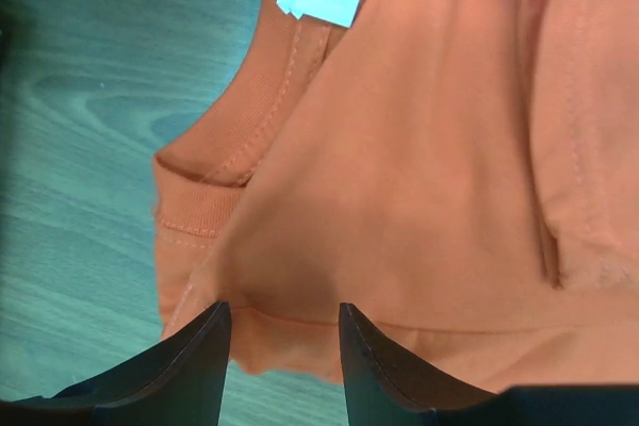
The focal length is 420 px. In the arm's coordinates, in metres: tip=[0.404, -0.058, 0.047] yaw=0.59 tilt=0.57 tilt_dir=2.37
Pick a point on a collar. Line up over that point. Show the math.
Collar: pixel (245, 137)
Spot straight below the gripper: (291, 291)
Error right in the image ≈ -0.018 m
Error up in the image ≈ 0.059 m
Image right, in the arm's axes = (cos(yaw), sin(yaw)) = (cos(0.59), sin(0.59)) = (0.831, 0.556)
Image up, in the arm's axes = (-sin(yaw), cos(yaw)) = (-0.556, 0.831)
Move = error right * image right + error up * image up = -0.018 * (0.831, 0.556) + 0.059 * (-0.556, 0.831) = (-0.048, 0.039) m
New position = tip + move = (0.404, -0.058) + (-0.048, 0.039) = (0.356, -0.019) m
Distance to move = sqrt((-0.048)^2 + 0.039^2) = 0.062 m
Lined up already (within 0.02 m)? 0.062 >= 0.02, so no
